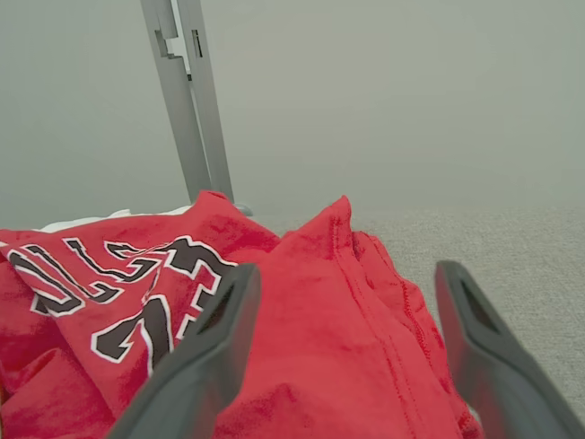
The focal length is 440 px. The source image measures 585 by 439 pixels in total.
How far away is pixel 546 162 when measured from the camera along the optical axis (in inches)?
26.44

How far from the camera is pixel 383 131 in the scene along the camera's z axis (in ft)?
2.204

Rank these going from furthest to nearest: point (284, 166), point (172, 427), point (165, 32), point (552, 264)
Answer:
1. point (284, 166)
2. point (165, 32)
3. point (552, 264)
4. point (172, 427)

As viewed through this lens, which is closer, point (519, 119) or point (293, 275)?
point (293, 275)

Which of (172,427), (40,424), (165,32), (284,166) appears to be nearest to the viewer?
(172,427)

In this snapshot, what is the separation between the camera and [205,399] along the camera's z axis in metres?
0.076

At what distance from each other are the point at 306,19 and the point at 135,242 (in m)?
0.424

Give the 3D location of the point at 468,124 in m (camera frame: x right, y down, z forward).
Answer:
(0.267, -0.144, 0.655)

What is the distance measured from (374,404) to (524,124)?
23.93 inches

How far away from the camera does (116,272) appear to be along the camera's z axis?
28.5cm

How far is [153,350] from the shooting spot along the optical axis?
0.224 meters

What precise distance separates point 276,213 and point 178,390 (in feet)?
2.241

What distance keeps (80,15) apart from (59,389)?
1.924 feet

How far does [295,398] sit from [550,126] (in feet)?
2.116

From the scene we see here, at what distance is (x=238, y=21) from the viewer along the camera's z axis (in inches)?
24.35

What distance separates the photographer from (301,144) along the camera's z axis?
2.275 ft

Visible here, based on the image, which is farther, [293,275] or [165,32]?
[165,32]

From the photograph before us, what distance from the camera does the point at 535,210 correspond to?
1.317ft

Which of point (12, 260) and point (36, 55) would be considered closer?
point (12, 260)

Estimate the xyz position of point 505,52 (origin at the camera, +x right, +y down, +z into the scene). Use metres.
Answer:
(0.298, -0.234, 0.603)

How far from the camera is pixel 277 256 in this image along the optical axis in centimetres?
29.0

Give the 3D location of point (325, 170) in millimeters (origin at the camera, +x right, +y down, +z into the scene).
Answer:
(54, -78, 709)

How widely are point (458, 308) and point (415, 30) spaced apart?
59.9 cm
